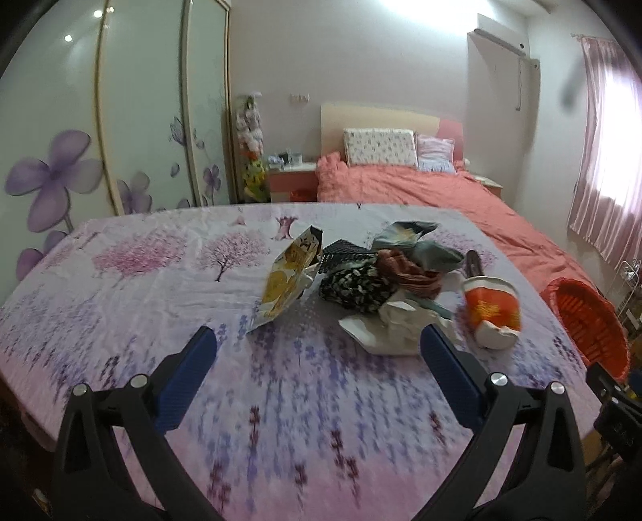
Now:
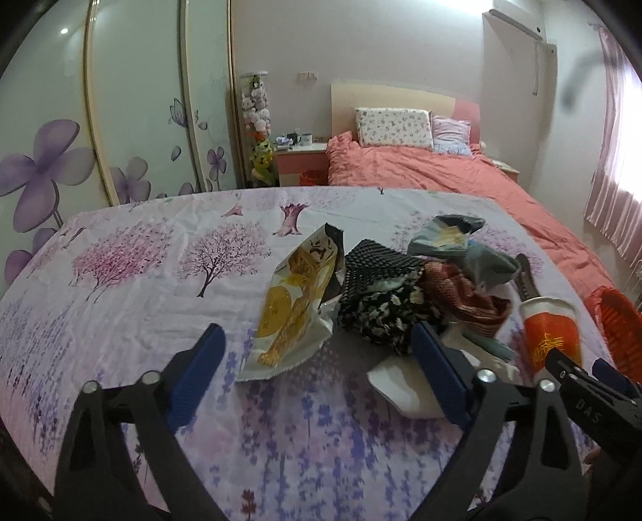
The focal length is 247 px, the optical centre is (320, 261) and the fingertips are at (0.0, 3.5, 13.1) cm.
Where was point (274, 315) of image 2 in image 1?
[274, 289]
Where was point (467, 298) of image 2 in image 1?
[405, 270]
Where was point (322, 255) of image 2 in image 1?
[308, 247]
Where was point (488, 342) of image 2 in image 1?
[423, 301]
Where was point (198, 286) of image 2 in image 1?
[215, 274]
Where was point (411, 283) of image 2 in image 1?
[370, 265]
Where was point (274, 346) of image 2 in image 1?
[275, 306]
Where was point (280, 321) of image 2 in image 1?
[279, 291]
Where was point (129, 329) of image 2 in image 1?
[158, 305]
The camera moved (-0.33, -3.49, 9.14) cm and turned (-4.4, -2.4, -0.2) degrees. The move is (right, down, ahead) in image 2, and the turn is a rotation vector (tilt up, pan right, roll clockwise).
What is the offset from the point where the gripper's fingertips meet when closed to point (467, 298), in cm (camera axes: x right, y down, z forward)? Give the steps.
Same point in image 1: (405, 270)
Lens distortion: too large to triangulate
Depth: about 14.6 cm
Right of the camera: about 10.1 cm
Down from the camera: about 2.5 cm
From the fingertips = (right, down, depth) - fingertips = (10.1, 2.5, 14.6) - (0.0, 3.5, 13.1) = (10.1, -1.0, 1.5) cm
Between the fingers? no
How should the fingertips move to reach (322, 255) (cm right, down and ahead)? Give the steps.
Same point in image 1: (308, 247)
Lens distortion: small
Corrected for the turn = (308, 247) rotated by (4.4, 2.4, 0.2) degrees = (318, 228)
Parallax in y = 228 - 255 = -27 px
Pixels from centre = 228 - 261 = -33 px
Depth = (focal length * move down - pixels from centre * move ahead) / parallax = (247 * (-3.49) - (-33) * 9.14) / (-27) = (-862.03 - (-301.62)) / (-27) = -560.41 / (-27) = 20.8 cm
Right of the camera = (x - centre x) * depth / focal length = (322 - 320) * 20.8 / 247 = 0.2 cm
Down from the camera = (y - centre y) * depth / focal length = (255 - 261) * 20.8 / 247 = -0.5 cm
From the fingertips = (right, down, depth) - fingertips = (0.2, -0.5, 20.8) - (0.0, 3.5, 13.1) = (0.2, -4.0, 7.7) cm
Between the fingers? no
